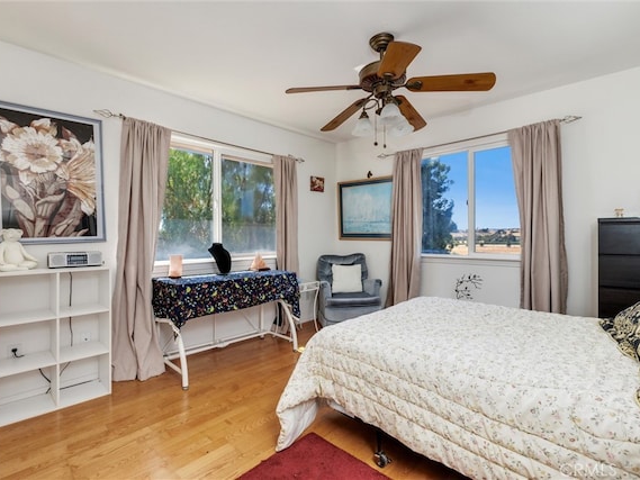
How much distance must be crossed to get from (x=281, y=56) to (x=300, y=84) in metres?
0.50

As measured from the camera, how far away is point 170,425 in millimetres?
2055

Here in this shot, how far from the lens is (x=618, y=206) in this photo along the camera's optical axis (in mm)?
2831

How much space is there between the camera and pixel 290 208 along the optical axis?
4.02 m

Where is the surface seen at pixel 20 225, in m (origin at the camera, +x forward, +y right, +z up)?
(2.27, -2.14, 0.10)

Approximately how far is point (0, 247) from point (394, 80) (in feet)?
8.99

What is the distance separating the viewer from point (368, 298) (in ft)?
12.4

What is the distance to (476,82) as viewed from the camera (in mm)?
1966

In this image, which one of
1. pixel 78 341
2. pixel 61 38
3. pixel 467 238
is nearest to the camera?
pixel 61 38

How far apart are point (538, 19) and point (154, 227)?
319 cm

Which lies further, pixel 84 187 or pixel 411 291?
pixel 411 291

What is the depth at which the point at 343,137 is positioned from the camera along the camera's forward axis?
4575 millimetres

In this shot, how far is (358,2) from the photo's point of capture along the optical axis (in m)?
1.90

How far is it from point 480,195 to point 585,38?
158 centimetres

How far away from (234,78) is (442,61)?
1679mm

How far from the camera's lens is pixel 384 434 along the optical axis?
1901 millimetres

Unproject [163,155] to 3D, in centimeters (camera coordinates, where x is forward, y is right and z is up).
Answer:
(294, -143, 77)

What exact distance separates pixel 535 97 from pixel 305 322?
3.56 m

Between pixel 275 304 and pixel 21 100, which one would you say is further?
pixel 275 304

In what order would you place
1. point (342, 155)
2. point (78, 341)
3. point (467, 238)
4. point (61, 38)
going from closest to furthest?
1. point (61, 38)
2. point (78, 341)
3. point (467, 238)
4. point (342, 155)

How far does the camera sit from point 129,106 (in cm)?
279

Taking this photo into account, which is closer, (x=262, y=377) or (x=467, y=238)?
(x=262, y=377)

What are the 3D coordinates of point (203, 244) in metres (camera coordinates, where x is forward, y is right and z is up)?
(3.38, -1.22, -0.05)
